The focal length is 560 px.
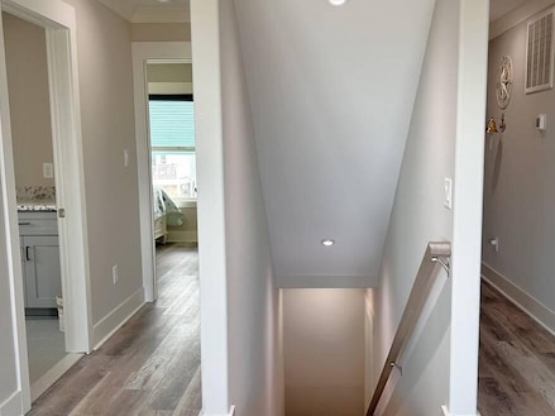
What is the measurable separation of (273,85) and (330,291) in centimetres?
346

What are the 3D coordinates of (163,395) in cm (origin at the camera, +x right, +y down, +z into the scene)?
(-61, 101, 301)

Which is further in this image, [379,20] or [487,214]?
[487,214]

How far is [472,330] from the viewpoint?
2.27 metres

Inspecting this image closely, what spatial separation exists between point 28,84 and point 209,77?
8.97 feet

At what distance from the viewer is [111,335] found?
396cm

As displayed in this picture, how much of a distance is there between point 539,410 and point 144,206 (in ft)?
10.8

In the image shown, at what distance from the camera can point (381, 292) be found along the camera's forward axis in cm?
452

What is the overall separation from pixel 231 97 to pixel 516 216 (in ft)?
9.84

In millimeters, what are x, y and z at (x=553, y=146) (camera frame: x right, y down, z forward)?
(1938, -436, 3846)

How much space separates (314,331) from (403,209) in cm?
299

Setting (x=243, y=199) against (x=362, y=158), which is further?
(x=362, y=158)

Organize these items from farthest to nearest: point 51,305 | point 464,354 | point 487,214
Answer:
point 487,214 > point 51,305 > point 464,354

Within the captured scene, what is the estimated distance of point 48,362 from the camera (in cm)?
353

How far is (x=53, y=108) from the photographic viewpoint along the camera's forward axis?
11.3 feet

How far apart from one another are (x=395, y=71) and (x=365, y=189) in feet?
3.25

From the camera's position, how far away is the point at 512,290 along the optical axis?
4569 millimetres

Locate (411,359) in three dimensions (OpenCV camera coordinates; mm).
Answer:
(815, 922, 3327)

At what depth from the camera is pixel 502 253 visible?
4870 millimetres

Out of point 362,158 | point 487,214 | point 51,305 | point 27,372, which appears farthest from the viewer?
point 487,214

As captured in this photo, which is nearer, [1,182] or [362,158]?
[1,182]

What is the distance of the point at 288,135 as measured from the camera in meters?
3.36

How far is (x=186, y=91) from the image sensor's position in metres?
8.07
